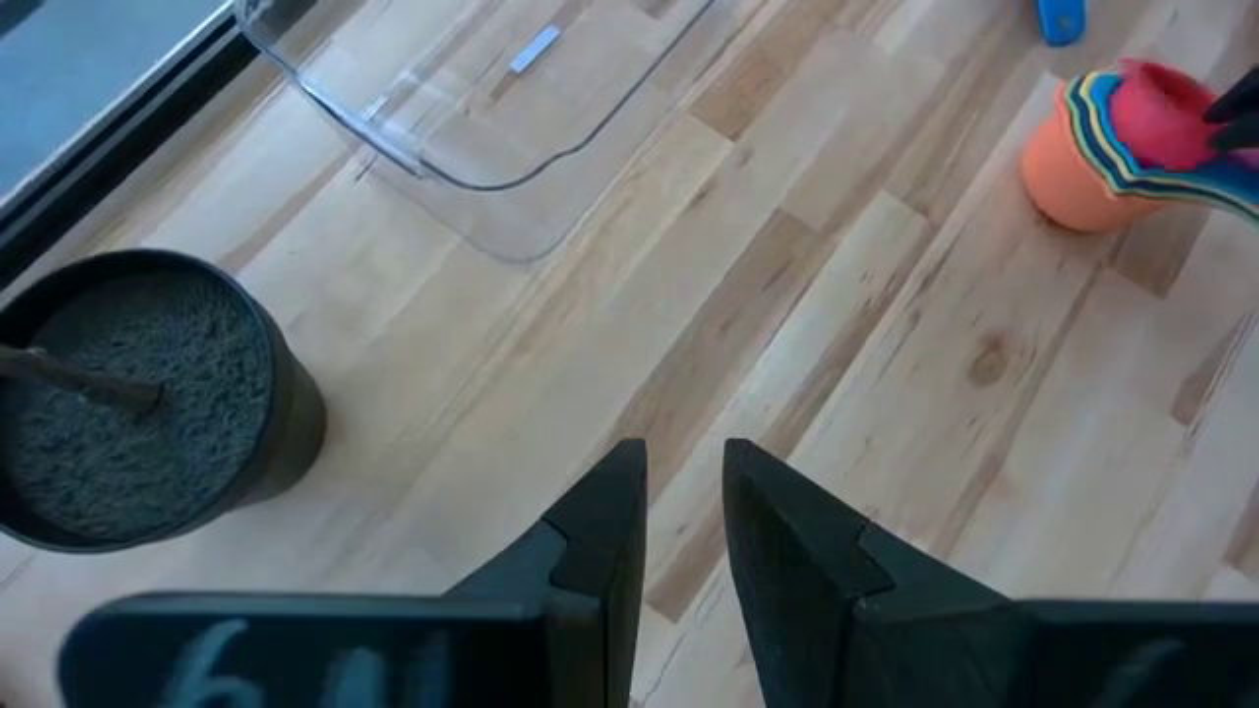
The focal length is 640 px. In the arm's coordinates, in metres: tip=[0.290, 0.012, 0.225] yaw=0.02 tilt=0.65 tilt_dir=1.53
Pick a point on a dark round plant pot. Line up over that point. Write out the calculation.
Dark round plant pot: pixel (286, 443)
Going straight down, the gripper lands at: (634, 529)
Offset right in the image: about -0.160 m
Offset up in the image: about 0.035 m
Image right, in the arm's axes = (cos(yaw), sin(yaw)) = (cos(0.02), sin(0.02)) = (1.000, 0.020)
Image up, in the arm's axes = (-sin(yaw), cos(yaw)) = (-0.020, 1.000)
Move = offset right * image right + offset up * image up = -0.160 * (1.000, 0.020) + 0.035 * (-0.020, 1.000) = (-0.161, 0.032) m
Goal = tip + move = (0.290, 0.012) + (-0.161, 0.032) = (0.129, 0.044) m
Distance to move = sqrt((-0.161)^2 + 0.032^2) = 0.164 m
Already lined up (within 0.02 m)? 0.164 >= 0.02, so no
